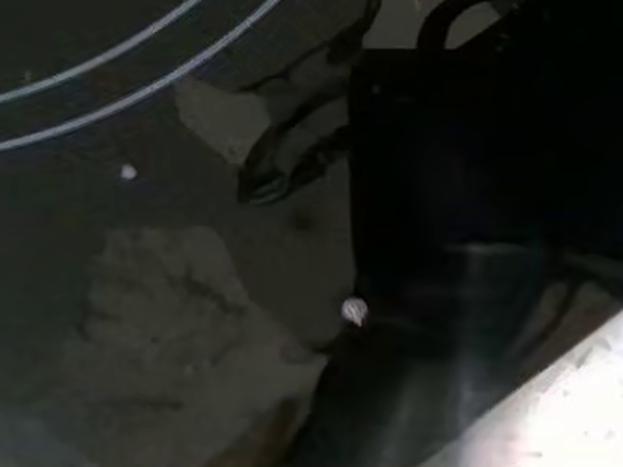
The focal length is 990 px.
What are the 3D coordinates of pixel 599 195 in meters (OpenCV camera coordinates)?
(0.040, -0.006, 0.132)

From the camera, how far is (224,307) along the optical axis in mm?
151

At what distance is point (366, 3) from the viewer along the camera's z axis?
0.129 metres

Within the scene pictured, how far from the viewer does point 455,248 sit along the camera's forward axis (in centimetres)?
14.0

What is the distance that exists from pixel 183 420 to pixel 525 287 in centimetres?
5.8

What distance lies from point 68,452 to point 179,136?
2.28 inches

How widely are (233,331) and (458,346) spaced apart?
0.110 feet

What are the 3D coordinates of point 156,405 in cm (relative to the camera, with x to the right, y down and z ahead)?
(-2.3, 2.7, 16.0)

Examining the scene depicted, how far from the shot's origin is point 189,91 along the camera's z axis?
13.8 centimetres

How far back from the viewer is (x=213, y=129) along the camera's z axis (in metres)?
0.140

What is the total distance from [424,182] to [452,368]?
3.0cm

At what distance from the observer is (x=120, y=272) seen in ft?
0.496

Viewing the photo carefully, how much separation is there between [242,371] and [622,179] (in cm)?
6.4

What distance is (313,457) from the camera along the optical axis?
6.24 inches

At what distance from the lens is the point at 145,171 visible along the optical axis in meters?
0.144

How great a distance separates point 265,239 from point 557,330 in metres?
0.044

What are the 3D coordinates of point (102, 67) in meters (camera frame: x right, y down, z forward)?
(-0.025, -0.021, 0.139)

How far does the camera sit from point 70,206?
0.486 feet
